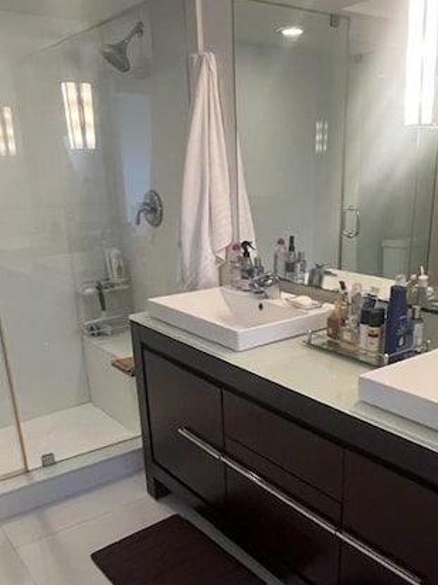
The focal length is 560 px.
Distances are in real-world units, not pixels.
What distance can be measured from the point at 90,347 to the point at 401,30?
7.54ft

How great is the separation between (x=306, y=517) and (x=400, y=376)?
1.73 ft

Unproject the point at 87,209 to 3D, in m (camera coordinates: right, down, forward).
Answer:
(-0.73, -0.43, 3.33)

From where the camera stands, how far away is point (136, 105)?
10.2 ft

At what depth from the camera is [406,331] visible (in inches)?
63.7

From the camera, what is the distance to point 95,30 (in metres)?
3.11

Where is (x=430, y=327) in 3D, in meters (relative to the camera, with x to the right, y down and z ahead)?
(0.67, 0.12, 1.74)

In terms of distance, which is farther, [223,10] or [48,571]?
[223,10]

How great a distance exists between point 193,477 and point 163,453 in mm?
231

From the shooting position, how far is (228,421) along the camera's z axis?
182cm

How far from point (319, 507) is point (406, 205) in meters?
1.02

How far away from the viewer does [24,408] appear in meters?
3.12

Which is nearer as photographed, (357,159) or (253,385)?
(253,385)

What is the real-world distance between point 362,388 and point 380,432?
0.13 m

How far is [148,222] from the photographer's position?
316 centimetres

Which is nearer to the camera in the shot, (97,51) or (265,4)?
(265,4)

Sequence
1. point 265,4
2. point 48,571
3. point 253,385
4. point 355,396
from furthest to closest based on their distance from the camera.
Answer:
point 265,4 > point 48,571 > point 253,385 > point 355,396

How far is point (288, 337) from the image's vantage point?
1931 millimetres

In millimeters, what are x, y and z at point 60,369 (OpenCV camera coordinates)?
(-913, 469, 3295)

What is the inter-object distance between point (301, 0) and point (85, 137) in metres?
1.45

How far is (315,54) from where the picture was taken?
2.24 metres

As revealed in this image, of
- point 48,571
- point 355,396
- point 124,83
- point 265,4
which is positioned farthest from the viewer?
point 124,83

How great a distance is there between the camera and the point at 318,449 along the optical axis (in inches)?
57.1
